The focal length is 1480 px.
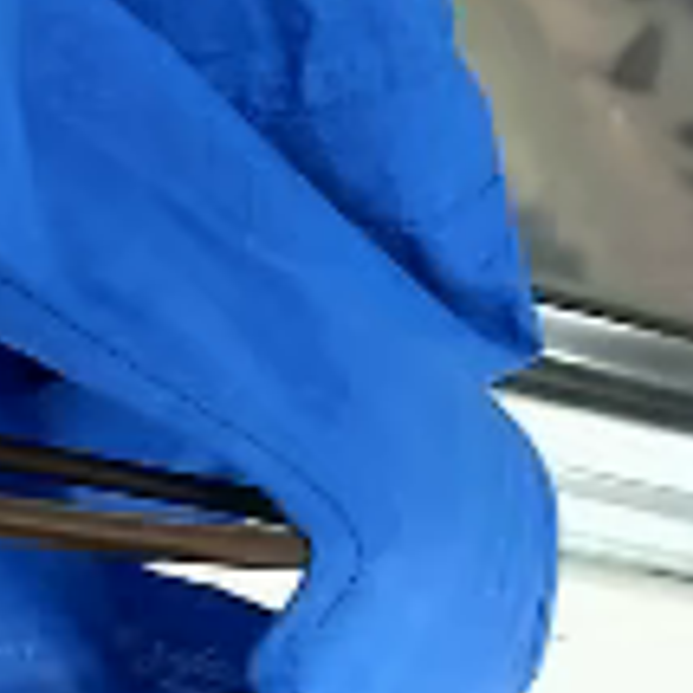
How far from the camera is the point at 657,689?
0.41 meters

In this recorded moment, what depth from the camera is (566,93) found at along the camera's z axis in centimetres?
34.8

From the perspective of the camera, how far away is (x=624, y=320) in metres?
0.37

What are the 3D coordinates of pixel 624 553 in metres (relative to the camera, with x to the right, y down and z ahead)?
(0.074, 0.055, 0.393)

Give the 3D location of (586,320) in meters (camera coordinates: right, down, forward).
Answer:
(0.058, -0.006, 0.368)

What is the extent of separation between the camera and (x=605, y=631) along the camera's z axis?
40.2cm

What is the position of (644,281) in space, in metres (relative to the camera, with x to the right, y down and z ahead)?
(0.071, -0.015, 0.367)

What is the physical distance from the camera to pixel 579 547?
1.283ft

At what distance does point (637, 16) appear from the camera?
1.127 feet

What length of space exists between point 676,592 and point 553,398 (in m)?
0.07

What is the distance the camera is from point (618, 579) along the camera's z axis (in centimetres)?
39.6

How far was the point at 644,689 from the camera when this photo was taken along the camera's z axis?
16.15 inches

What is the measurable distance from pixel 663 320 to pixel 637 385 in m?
0.02

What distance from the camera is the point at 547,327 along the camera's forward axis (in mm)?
368
